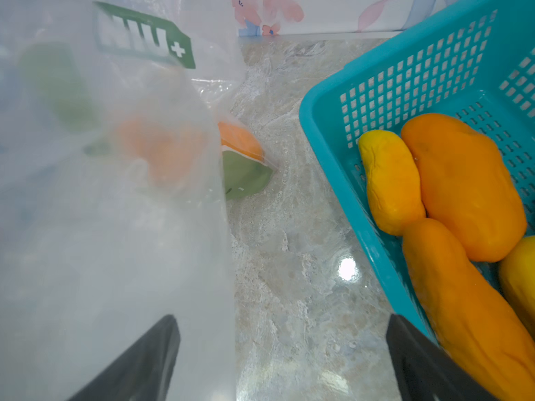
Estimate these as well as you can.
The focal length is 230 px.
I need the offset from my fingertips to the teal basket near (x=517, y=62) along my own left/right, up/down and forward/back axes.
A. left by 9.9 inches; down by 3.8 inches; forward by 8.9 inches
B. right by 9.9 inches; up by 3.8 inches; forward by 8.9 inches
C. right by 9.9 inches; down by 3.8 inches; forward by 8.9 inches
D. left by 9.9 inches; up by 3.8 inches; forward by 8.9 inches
B. right by 9.9 inches; up by 3.8 inches; forward by 8.9 inches
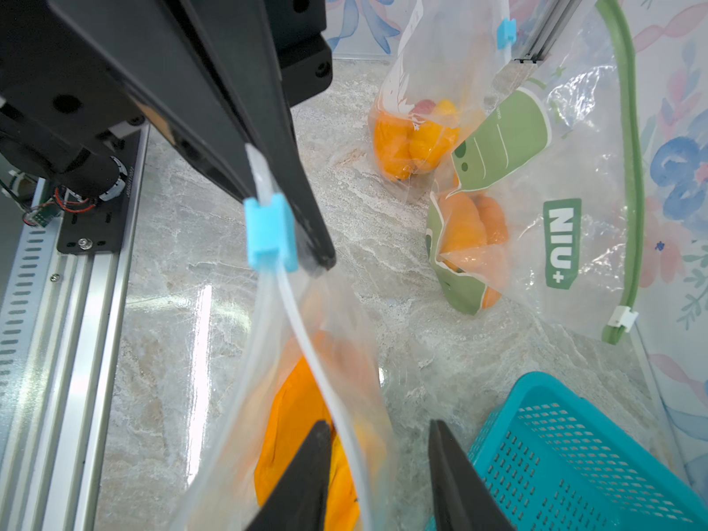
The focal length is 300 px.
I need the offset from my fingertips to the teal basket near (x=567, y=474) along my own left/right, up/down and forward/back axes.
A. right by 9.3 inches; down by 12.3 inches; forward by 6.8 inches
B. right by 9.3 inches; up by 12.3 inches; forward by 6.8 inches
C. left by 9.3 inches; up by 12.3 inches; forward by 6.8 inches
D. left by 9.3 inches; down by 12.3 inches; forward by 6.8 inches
A. right by 9.3 inches; down by 12.3 inches; forward by 6.8 inches
